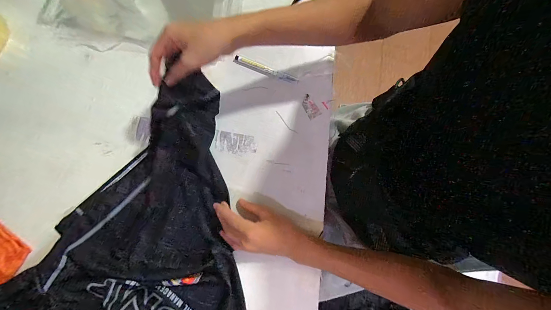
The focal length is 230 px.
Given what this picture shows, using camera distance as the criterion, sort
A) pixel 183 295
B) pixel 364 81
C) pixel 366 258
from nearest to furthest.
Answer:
1. pixel 366 258
2. pixel 183 295
3. pixel 364 81

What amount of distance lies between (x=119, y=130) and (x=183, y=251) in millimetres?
267

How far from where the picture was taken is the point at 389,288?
13.57 inches

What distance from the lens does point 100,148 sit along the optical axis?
455 millimetres

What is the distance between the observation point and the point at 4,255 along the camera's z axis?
420 mm

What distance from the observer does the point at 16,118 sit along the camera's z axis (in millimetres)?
465

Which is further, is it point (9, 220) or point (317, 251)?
point (9, 220)

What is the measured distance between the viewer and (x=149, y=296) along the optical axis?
1.283ft

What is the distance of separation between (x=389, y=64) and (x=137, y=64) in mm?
1540

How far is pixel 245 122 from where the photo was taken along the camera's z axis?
1.527 feet

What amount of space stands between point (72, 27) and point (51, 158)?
0.278 m

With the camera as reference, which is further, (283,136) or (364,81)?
(364,81)

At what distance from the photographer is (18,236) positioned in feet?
1.401

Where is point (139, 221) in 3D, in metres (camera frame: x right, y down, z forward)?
(-0.243, 0.118, 0.419)

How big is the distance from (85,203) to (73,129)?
15.0 cm

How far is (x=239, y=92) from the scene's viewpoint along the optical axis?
18.88 inches

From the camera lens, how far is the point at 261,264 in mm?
416

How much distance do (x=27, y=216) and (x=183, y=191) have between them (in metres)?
0.295

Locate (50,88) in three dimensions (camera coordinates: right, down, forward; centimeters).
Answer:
(-45.7, -13.5, 47.5)

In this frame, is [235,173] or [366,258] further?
[235,173]

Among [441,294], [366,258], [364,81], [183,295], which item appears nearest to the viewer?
[441,294]

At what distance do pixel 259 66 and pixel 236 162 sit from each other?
201 mm

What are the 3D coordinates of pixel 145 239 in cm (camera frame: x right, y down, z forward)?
(-22.8, 14.8, 41.1)
